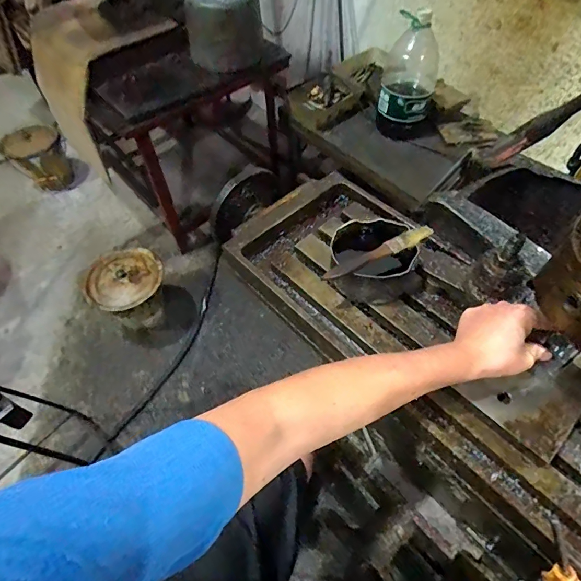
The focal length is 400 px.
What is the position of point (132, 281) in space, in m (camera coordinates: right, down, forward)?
(-0.524, -0.029, 1.351)

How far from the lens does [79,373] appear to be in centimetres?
154.2

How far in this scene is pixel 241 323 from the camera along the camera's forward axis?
68.06 inches

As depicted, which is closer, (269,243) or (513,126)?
(269,243)

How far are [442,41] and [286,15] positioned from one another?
77.2cm

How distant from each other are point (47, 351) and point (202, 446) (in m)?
1.53

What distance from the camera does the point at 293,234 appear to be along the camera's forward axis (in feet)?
2.10

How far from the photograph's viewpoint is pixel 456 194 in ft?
2.01

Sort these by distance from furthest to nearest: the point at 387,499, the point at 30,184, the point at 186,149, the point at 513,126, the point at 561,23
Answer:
the point at 186,149, the point at 30,184, the point at 513,126, the point at 561,23, the point at 387,499

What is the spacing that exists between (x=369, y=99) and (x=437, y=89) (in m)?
0.24

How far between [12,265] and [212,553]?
2.04 meters

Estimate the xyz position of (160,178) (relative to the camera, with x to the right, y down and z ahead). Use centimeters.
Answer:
(-54.8, -47.0, 170.5)

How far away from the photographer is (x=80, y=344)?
1579 mm

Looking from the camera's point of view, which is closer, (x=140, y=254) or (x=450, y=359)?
(x=450, y=359)

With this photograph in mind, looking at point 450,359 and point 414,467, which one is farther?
point 414,467

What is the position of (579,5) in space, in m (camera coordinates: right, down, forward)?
(0.890, -0.878, 1.234)

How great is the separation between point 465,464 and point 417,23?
123.7 cm

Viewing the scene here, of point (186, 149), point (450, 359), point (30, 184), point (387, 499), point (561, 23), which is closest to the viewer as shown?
point (450, 359)

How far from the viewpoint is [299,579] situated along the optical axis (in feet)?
3.49

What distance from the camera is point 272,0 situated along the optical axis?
6.134 feet

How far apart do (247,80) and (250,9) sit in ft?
0.68

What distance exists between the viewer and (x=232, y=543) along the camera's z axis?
53.4 centimetres

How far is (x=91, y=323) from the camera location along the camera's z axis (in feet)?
5.27
